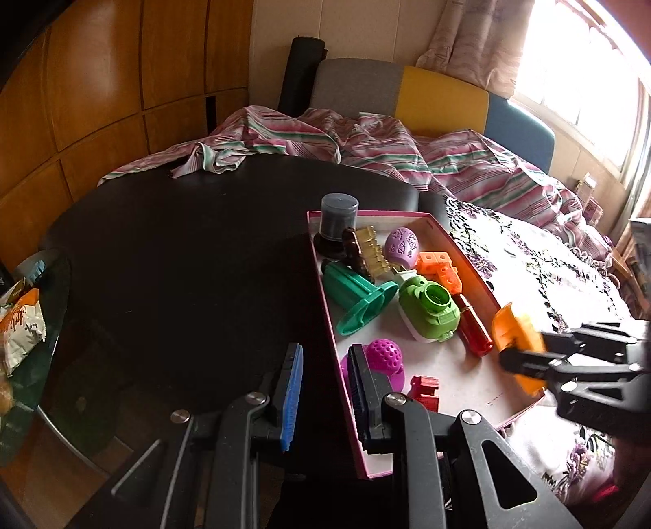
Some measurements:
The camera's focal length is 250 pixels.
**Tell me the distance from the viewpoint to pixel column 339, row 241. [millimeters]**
Estimated at 279 mm.

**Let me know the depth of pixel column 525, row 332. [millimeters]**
127 mm.

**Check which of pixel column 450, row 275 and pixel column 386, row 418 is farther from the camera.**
Pixel column 450, row 275 is deeper.

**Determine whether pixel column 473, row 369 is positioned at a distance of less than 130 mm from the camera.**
no

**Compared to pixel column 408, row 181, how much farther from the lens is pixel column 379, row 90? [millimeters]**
Just about 152 mm.

